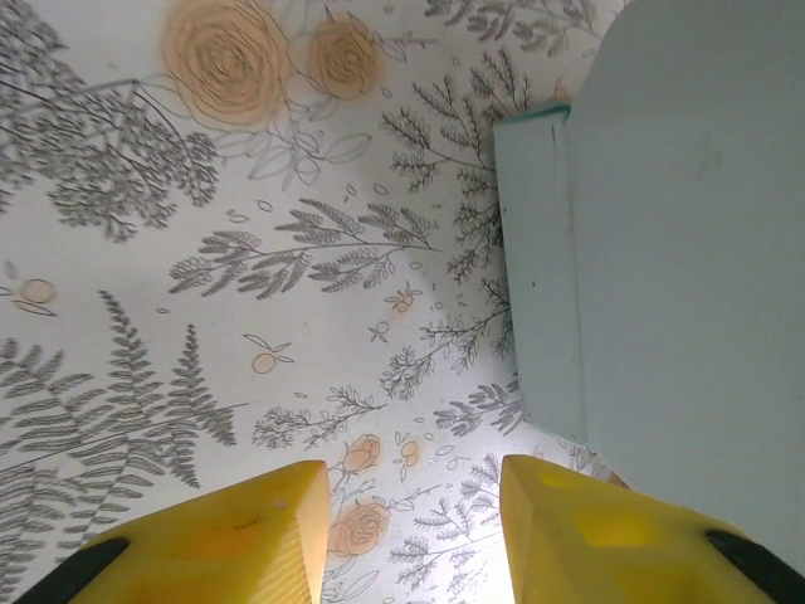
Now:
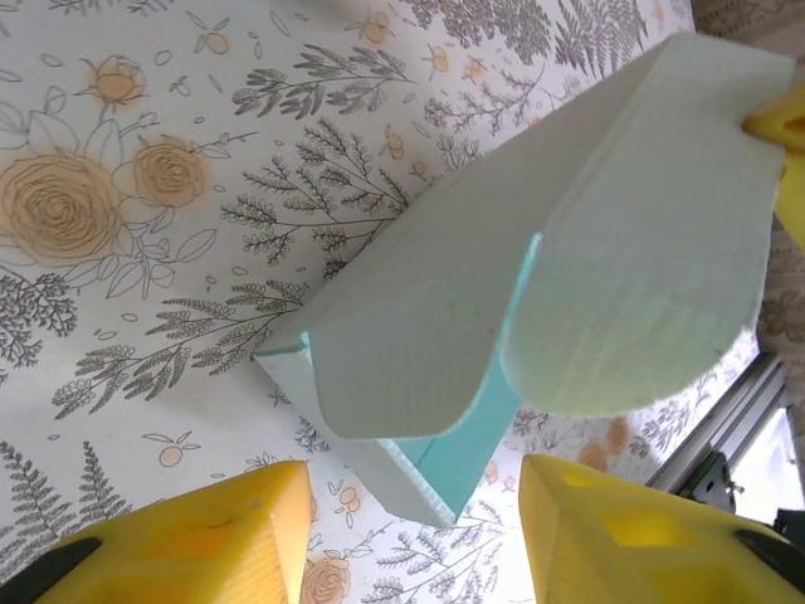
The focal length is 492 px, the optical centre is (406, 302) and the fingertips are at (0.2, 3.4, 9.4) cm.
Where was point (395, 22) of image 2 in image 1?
out of view
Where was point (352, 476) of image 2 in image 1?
[419, 431]
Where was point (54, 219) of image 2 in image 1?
[221, 74]
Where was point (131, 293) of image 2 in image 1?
[273, 180]
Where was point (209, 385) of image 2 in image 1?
[318, 301]
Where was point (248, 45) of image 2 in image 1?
out of view
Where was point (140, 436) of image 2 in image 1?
[241, 333]
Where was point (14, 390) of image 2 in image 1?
[139, 250]
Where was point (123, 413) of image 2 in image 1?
[232, 305]
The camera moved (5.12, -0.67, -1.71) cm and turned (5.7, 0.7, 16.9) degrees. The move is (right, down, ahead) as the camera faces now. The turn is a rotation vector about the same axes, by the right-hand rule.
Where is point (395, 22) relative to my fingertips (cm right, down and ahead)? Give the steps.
Same point in image 1: out of view, so can't triangulate
Estimated depth ≈ 27.7 cm
Right of the camera ≈ -0.6 cm
Down from the camera ≈ -16.0 cm
From the fingertips = (right, down, depth) - fingertips = (-0.6, -16.0, 27.7) - (0.2, 3.4, 9.4) = (-0.8, -19.4, 18.3) cm
Would closing now pinch that exact spot? no
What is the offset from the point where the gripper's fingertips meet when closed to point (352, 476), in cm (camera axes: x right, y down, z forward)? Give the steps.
Same point in image 1: (419, 431)
Lens distortion: small
With the camera's turn undone = (419, 431) rotated by (-5.7, -0.7, -16.9) degrees = (459, 475)
Parallax in x = 459 - 352 = 107 px
Pixels from centre = 459 - 406 = 53 px
Depth = (focal length · move right - pixels from centre · move ahead) / parallax = (492 · 5.12 - 53 · (-1.71)) / 107 = (2519.04 - (-90.63)) / 107 = 2609.67 / 107 = 24.4 cm
Right of the camera = (x - centre x) · depth / focal length = (352 - 406) · 24.4 / 492 = -2.7 cm
Down from the camera = (y - centre y) · depth / focal length = (476 - 302) · 24.4 / 492 = 8.6 cm
From the fingertips = (right, down, depth) - fingertips = (-2.7, 8.6, 24.4) - (0.2, 3.4, 9.4) = (-2.9, 5.2, 15.0) cm
Would closing now pinch that exact spot? no
